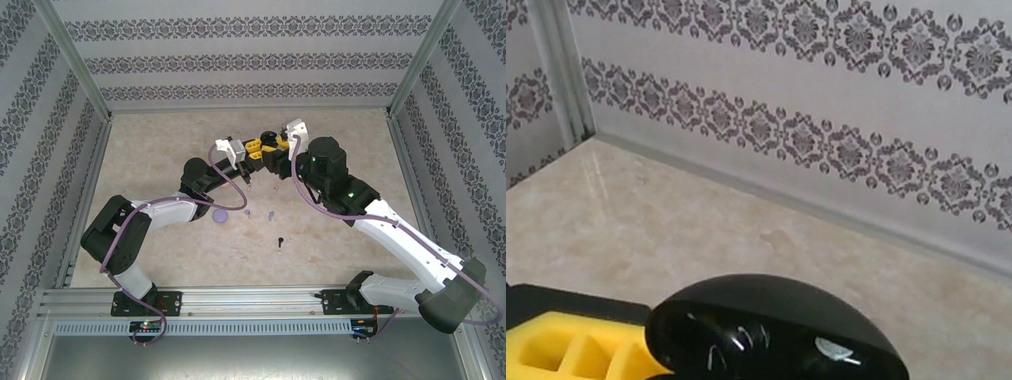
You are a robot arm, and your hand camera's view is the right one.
From where the picture was taken, pixel (x=931, y=339) is about 52.1 cm away.
From where the picture was taken, pixel (x=612, y=185) is about 75.1 cm away.
From where the picture was taken, pixel (x=644, y=206) is about 70.8 cm away.
From where the picture was taken, pixel (x=547, y=138) is about 87.2 cm away.
From where the picture was taken, pixel (x=923, y=233) is about 64.6 cm away.
